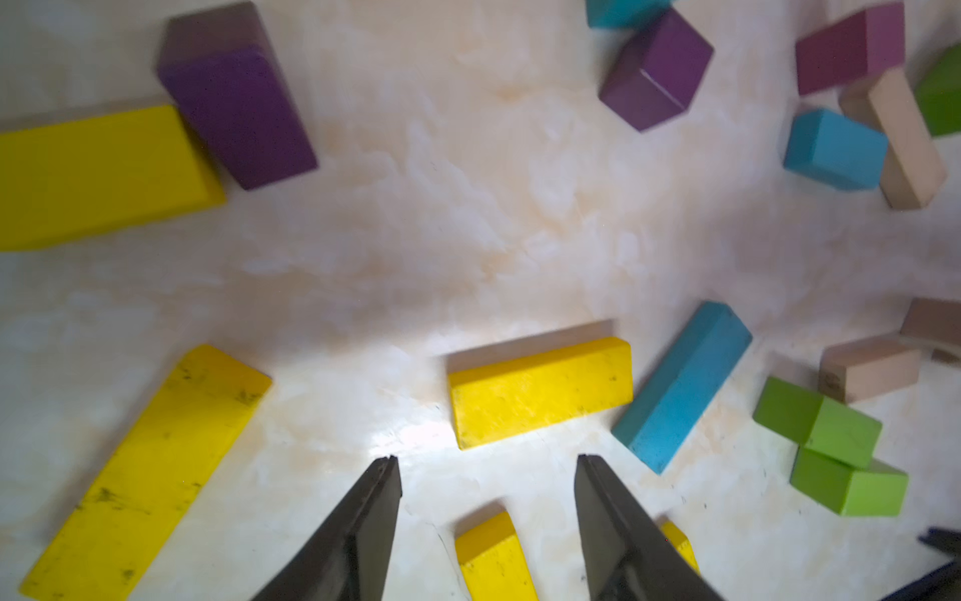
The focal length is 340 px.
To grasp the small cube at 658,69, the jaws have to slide right.
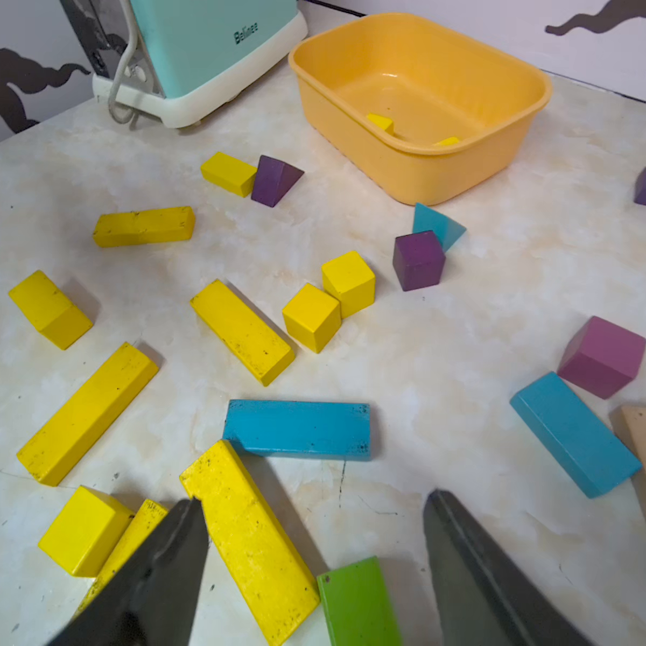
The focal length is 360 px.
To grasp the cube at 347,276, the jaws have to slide right.
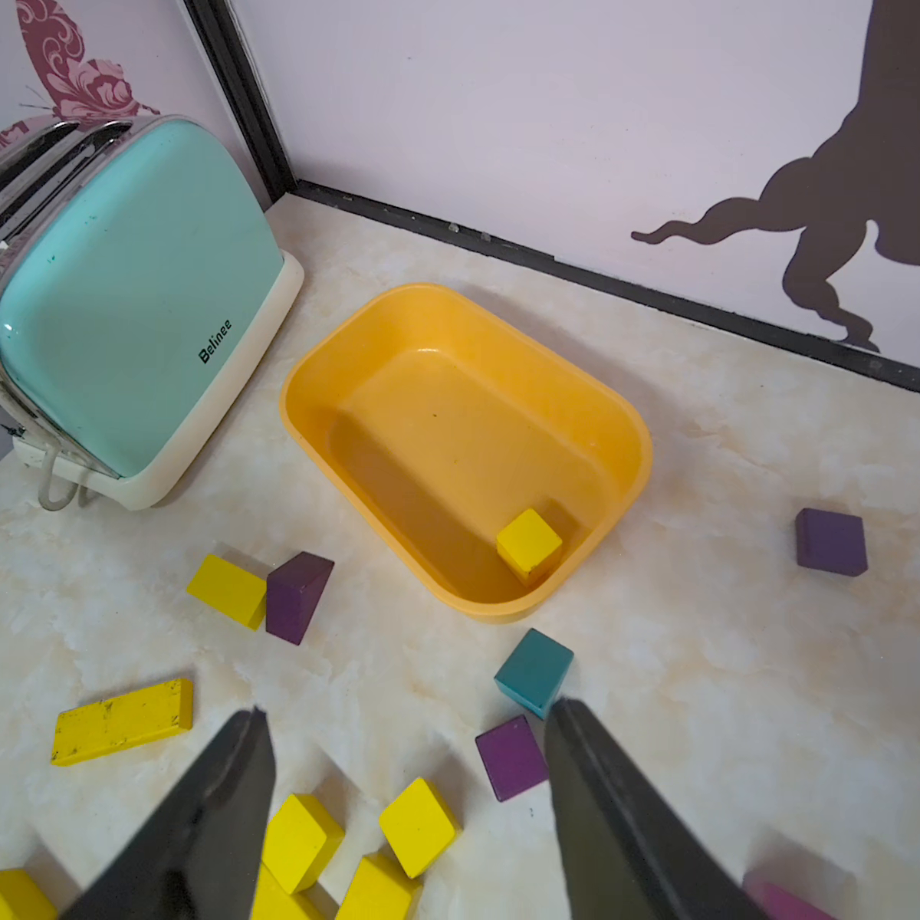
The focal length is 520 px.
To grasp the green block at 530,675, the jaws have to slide right.
